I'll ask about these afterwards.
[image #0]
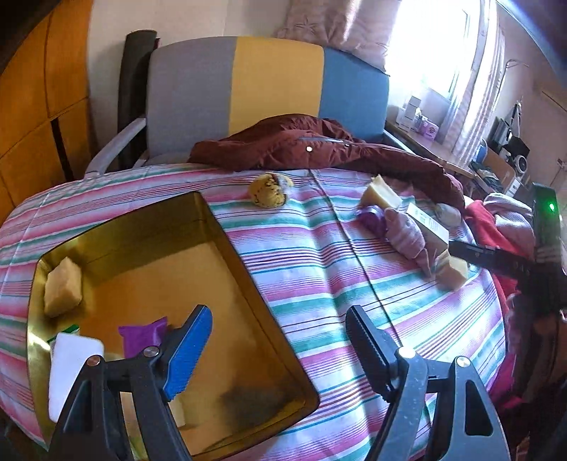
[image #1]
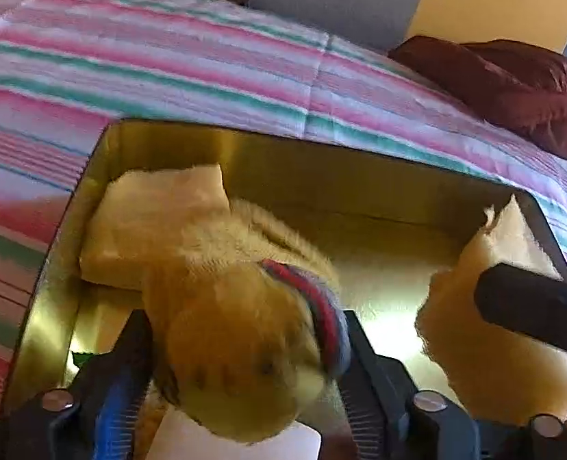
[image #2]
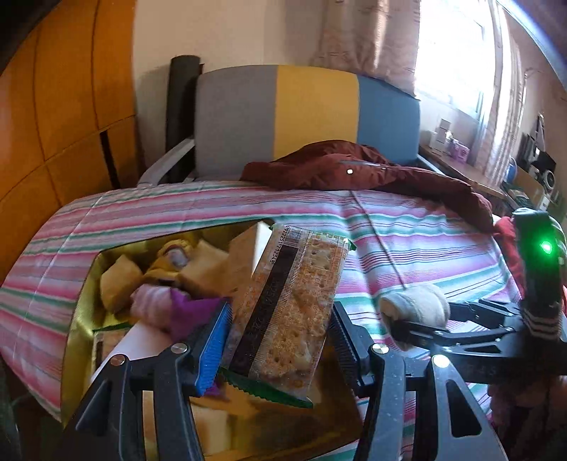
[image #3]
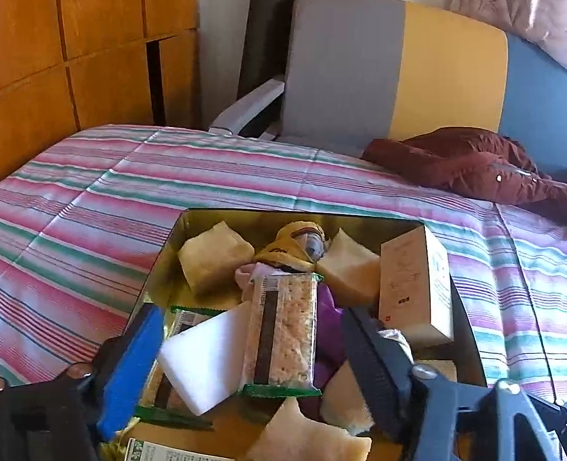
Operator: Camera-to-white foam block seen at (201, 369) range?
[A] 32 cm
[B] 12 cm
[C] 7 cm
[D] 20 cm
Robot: D
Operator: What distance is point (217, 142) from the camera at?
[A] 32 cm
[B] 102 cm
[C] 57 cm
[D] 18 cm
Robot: C
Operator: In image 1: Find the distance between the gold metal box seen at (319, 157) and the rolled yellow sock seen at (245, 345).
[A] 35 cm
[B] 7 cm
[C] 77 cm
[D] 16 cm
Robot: D
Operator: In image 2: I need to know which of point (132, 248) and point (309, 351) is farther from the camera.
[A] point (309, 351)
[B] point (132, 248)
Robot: B
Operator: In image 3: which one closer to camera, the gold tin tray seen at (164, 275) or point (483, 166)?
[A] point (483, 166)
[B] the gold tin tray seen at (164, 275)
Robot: B
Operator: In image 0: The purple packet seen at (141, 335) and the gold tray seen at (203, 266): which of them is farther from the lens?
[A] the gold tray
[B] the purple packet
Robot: A
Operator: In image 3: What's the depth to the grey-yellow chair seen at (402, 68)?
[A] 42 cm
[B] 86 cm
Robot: B
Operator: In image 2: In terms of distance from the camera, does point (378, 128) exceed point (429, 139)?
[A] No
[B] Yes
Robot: A
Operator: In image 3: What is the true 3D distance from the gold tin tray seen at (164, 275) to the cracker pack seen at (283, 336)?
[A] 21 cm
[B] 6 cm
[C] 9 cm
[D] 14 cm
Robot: D
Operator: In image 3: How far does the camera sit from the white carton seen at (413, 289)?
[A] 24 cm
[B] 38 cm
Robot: A
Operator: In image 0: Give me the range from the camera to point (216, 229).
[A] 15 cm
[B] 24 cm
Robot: B
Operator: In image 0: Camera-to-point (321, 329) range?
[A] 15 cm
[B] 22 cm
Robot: B
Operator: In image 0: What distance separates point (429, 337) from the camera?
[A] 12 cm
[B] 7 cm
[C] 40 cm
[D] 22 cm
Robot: D
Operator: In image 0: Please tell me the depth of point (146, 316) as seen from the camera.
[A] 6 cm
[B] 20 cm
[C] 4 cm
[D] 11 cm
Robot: B
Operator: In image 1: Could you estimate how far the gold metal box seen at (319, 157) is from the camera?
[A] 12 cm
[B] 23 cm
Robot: B
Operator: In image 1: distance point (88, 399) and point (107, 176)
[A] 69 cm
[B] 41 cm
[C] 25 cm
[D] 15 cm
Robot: D
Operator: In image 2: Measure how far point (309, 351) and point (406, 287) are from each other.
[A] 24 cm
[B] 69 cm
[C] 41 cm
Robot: A
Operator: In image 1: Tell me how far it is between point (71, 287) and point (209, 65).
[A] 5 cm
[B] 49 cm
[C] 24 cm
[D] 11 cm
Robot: C
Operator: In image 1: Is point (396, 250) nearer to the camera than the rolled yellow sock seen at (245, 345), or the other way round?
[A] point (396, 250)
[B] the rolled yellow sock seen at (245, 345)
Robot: B
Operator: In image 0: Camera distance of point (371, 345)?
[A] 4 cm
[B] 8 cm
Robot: B
